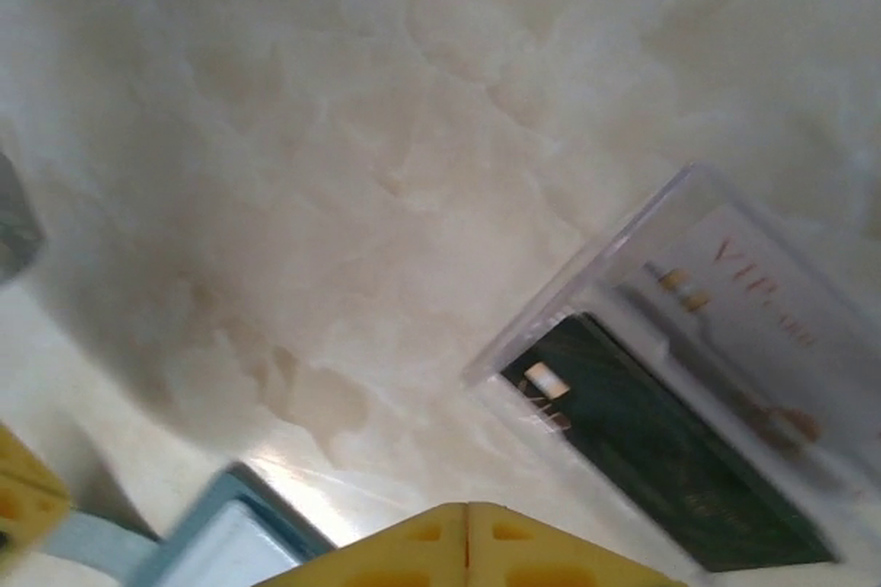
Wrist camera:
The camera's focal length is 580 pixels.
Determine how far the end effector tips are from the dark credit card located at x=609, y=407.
About 65 mm.

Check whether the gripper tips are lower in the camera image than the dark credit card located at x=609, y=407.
Yes.

